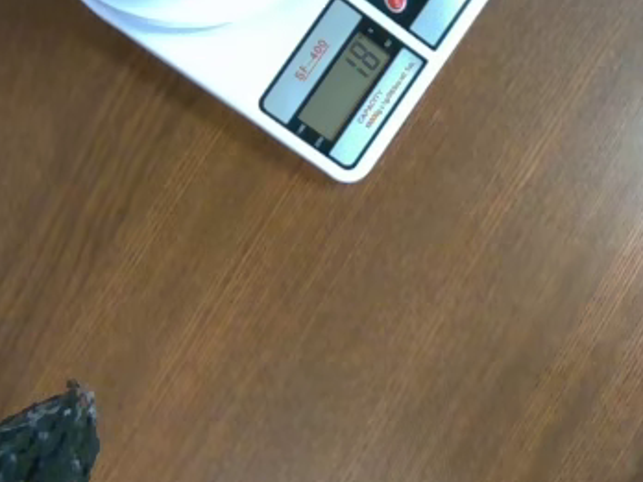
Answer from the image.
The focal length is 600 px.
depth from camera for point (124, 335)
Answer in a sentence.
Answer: That's 32 centimetres.
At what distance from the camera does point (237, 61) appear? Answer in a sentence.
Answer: It's about 29 centimetres away.
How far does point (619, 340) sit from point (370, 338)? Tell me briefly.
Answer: approx 13 centimetres
